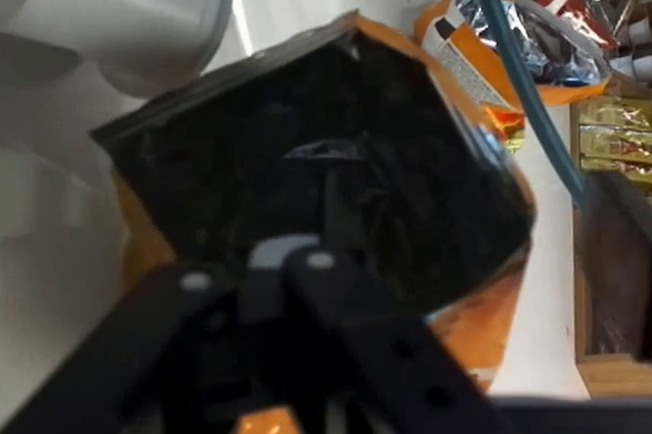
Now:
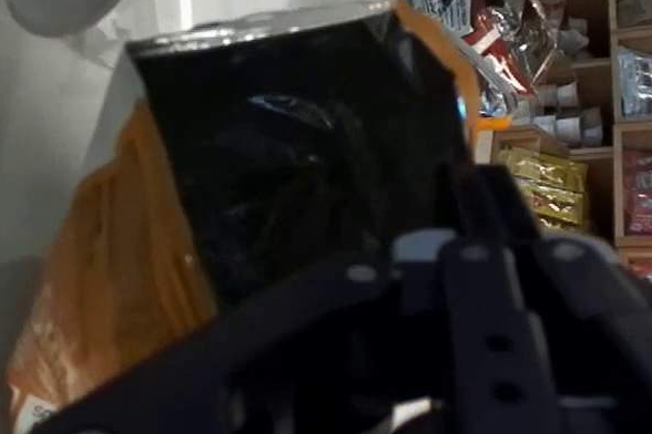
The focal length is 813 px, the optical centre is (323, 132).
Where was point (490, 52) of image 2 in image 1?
[566, 10]
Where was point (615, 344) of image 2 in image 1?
on the gripper
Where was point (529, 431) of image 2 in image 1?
on the gripper
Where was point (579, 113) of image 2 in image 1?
out of view
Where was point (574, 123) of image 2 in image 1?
out of view
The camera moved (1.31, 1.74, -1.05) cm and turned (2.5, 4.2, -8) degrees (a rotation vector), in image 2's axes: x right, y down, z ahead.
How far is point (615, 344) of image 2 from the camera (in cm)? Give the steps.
In image 1: it moves with the camera, so can't triangulate
Estimated depth ~ 9.8 cm
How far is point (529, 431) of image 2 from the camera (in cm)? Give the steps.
In image 1: it moves with the camera, so can't triangulate
Estimated depth ~ 8.1 cm
